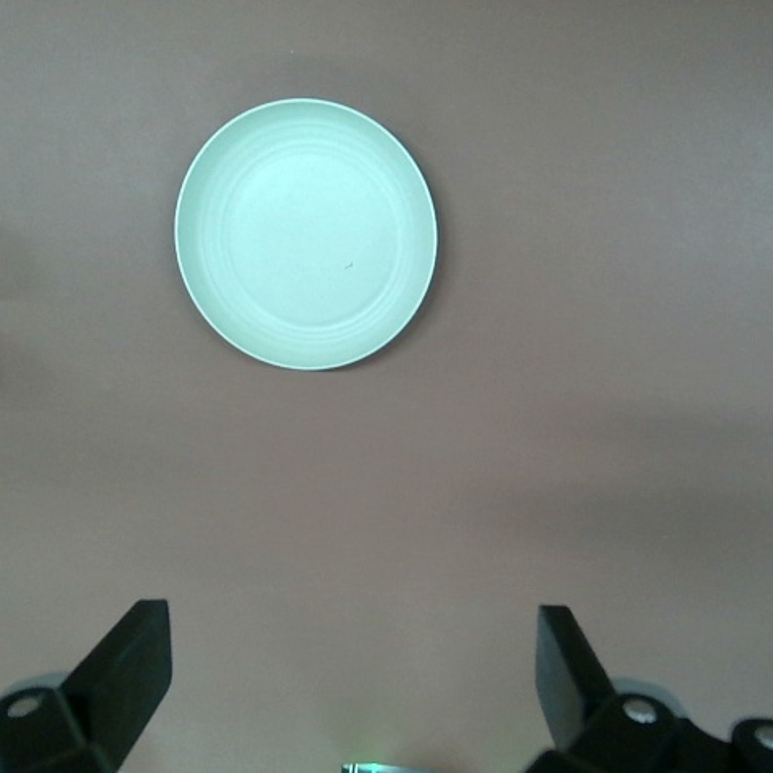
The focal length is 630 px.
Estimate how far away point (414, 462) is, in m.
0.601
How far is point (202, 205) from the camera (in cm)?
54.1
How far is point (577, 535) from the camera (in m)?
0.609
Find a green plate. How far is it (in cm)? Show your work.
Location: (305, 218)
Endpoints: (306, 99), (306, 369)
Apparent span = 369 - 99 = 270 px
Physical span ≈ 23.0 cm
Depth = focal length · physical span / apparent span = 630 · 23.0 / 270 = 53.7 cm
